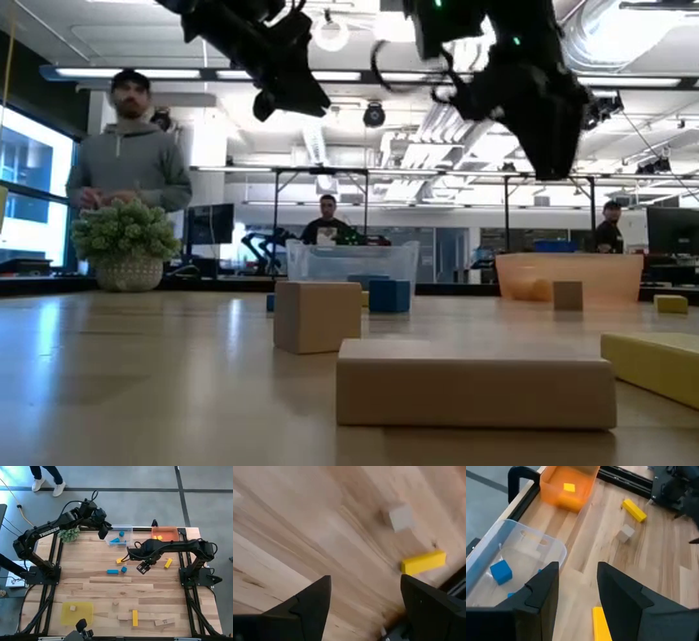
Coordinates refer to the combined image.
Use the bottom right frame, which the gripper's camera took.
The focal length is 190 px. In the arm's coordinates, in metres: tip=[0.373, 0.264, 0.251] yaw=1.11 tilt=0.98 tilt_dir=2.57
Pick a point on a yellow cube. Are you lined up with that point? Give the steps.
Yellow cube: pixel (570, 487)
Where the gripper would land if lowered vertically: (544, 638)
Offset right in the image ≈ 0.042 m
Offset up in the image ≈ 0.350 m
Image right, in the arm's axes = (cos(yaw), sin(yaw)) = (cos(1.11), sin(1.11)) = (0.445, 0.896)
Image up, in the arm's axes = (-sin(yaw), cos(yaw)) = (-0.896, 0.445)
Move = offset right × image right + offset up × image up = 0.042 × (0.445, 0.896) + 0.350 × (-0.896, 0.445) = (-0.295, 0.193) m
Target = tip + move = (0.373, 0.264) + (-0.295, 0.193) = (0.078, 0.457) m
Distance to move = √((-0.295)² + 0.193²) = 0.353 m
Lined up (within 0.02 m)? 0.353 ≥ 0.02, so no
